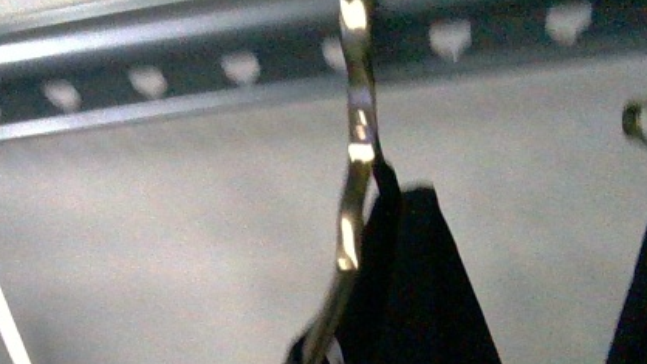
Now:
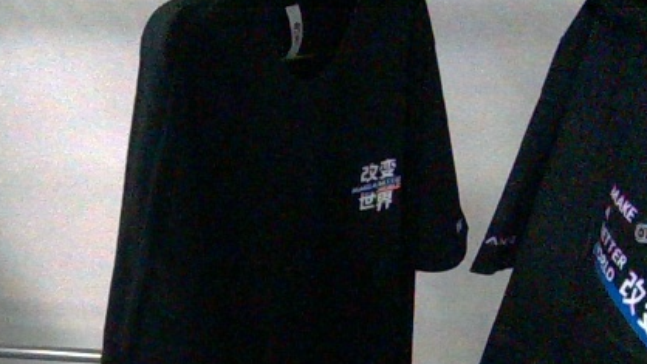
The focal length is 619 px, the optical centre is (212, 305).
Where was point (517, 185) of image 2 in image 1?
out of view
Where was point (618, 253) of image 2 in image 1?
out of view
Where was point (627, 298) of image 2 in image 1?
out of view
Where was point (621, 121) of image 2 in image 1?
out of view
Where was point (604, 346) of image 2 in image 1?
out of view
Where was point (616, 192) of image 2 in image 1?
out of view
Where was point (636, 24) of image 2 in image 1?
out of view
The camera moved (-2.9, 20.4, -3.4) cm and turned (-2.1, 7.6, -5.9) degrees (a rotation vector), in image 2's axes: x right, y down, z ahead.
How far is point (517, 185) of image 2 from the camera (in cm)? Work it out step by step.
Match in image 1: out of view, so can't triangulate
Depth by eye ~ 64.6 cm
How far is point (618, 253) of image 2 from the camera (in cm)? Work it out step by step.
Match in image 1: out of view, so can't triangulate
Depth by eye ~ 54.6 cm
